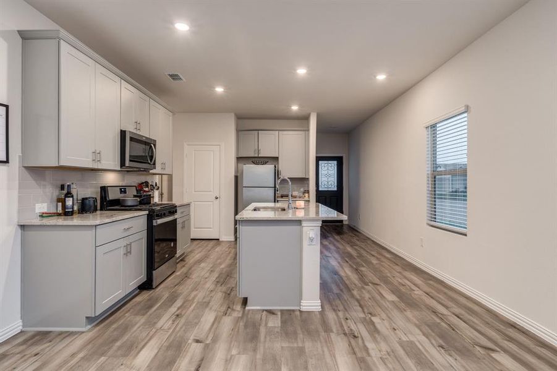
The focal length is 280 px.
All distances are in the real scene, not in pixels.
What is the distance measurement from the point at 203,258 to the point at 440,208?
3439 millimetres

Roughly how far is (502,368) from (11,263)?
3.52 meters

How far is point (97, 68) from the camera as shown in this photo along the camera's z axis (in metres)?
2.71

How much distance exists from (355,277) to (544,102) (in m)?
2.50

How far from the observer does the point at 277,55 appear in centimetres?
326

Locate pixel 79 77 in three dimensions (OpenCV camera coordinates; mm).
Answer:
(-1749, -948, 2467)

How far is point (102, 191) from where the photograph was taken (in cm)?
323

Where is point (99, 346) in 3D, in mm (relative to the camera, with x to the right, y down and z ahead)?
(-1284, 1158, 2018)

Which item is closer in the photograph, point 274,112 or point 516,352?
point 516,352

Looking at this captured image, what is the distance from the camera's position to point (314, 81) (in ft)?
13.2

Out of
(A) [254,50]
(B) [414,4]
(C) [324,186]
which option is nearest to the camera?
(B) [414,4]

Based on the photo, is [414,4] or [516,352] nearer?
[516,352]

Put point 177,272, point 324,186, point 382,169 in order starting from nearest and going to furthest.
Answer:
point 177,272, point 382,169, point 324,186

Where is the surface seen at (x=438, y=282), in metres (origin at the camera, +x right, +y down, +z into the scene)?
(1.90, 1.15, 3.33)

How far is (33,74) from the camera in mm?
2260

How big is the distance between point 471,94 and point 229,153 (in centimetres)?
417

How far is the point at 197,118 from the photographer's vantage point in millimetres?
5840

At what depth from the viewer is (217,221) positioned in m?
5.75

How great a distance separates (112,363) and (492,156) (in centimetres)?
351

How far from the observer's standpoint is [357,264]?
4074 millimetres

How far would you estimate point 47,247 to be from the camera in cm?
224

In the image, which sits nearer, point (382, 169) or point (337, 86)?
point (337, 86)

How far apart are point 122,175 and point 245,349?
2879 millimetres
